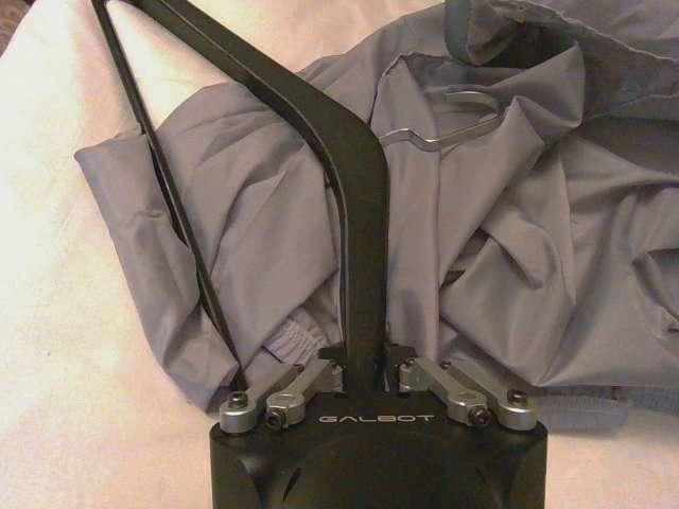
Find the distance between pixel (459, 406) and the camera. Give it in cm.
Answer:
That's 13.3 cm.
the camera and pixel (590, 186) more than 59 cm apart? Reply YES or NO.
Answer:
NO.
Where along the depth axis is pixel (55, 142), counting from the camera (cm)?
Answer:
Pixel (55, 142) sits about 22.8 cm away.
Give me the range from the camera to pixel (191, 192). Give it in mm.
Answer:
Roughly 219 mm.
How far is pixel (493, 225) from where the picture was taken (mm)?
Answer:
That's 251 mm.
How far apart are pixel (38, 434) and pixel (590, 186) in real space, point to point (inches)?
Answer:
Somewhere around 13.8 in.
